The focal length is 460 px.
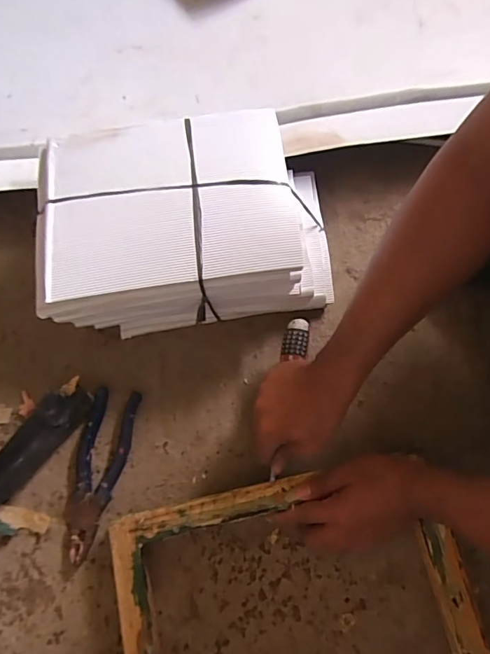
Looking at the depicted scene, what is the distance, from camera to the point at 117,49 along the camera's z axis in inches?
25.96

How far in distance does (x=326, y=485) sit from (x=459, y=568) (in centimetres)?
15.9

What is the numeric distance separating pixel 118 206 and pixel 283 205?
186 millimetres

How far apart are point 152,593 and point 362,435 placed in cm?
29.3

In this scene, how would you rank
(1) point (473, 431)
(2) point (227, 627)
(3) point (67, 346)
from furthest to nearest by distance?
(3) point (67, 346) → (1) point (473, 431) → (2) point (227, 627)

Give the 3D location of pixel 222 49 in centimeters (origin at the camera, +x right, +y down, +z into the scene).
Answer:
(-3.0, -37.6, 64.9)

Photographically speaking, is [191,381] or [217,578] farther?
[191,381]

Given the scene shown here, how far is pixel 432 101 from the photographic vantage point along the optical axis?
0.613 meters

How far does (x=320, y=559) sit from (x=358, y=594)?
0.052 metres

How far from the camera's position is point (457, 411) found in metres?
0.548

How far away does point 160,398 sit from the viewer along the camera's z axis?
56.7cm

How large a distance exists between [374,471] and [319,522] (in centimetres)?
8.3

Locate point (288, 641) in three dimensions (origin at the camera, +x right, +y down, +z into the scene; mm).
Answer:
(47, 333, 476)

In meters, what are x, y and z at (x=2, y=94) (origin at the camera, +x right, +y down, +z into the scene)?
(-0.316, -0.302, 0.626)

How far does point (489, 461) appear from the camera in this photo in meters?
0.526

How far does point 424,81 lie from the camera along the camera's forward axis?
23.90 inches

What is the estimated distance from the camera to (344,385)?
17.12 inches

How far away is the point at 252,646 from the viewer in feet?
1.563

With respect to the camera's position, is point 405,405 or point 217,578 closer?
point 217,578

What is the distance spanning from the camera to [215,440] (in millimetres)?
551

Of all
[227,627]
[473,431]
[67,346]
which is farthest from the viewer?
[67,346]

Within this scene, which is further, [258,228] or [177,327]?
[177,327]

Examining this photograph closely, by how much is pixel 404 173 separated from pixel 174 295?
0.354 metres
